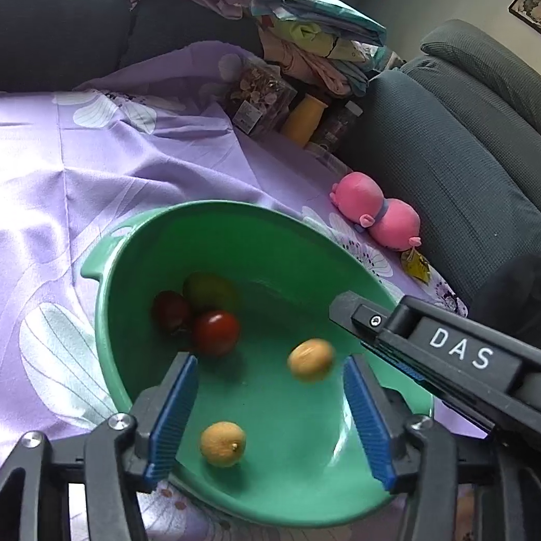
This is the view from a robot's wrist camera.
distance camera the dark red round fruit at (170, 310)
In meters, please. That's 0.199 meters.
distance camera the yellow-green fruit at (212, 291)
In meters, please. That's 0.222 meters.
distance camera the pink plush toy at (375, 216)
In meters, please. That's 0.520 meters.
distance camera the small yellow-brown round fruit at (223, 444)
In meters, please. That's 0.145 meters.
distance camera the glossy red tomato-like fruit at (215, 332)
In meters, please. That's 0.200 meters.
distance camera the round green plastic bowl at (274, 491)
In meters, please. That's 0.160 meters.
